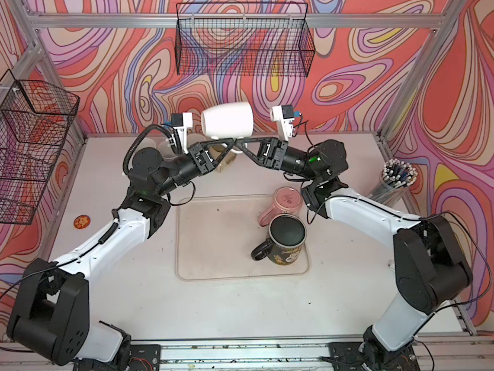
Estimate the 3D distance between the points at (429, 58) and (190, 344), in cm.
108.4
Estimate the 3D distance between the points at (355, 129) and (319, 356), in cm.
84.2
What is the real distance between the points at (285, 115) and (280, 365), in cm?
58.7
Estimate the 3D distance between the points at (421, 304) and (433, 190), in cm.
63.2
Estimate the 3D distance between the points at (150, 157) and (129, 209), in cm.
11.0
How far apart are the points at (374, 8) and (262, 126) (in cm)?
53.0
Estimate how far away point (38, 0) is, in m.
0.88
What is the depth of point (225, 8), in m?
0.92
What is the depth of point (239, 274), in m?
0.88
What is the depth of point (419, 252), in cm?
47.4
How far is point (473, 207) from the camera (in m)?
0.83
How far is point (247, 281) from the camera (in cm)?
87.6
